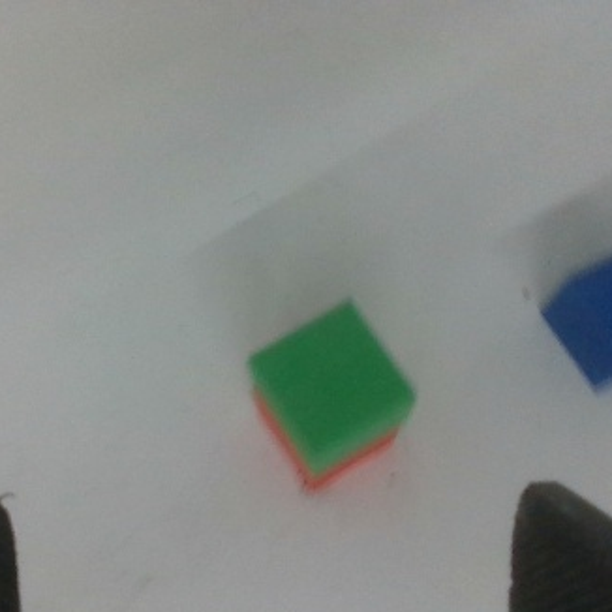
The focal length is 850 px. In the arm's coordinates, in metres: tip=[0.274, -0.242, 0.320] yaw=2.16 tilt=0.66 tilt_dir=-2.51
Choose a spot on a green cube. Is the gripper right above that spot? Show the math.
Green cube: at (335, 395)
Spot straight below the gripper: (276, 588)
Gap right in the picture ≈ 0.026 m
Gap up in the picture ≈ 0.069 m
Picture right, in the arm's axes = (cos(yaw), sin(yaw)) = (cos(2.16), sin(2.16)) = (-0.556, 0.831)
Picture up, in the arm's axes = (-sin(yaw), cos(yaw)) = (-0.831, -0.556)
Move = gap right * picture right + gap up * picture up = 0.026 * (-0.556, 0.831) + 0.069 * (-0.831, -0.556) = (-0.072, -0.017) m
Target = tip + move = (0.274, -0.242) + (-0.072, -0.017) = (0.202, -0.259) m
Length of the move = sqrt((-0.072)^2 + (-0.017)^2) = 0.074 m
Lined up (within 0.02 m)? 0.074 >= 0.02, so no
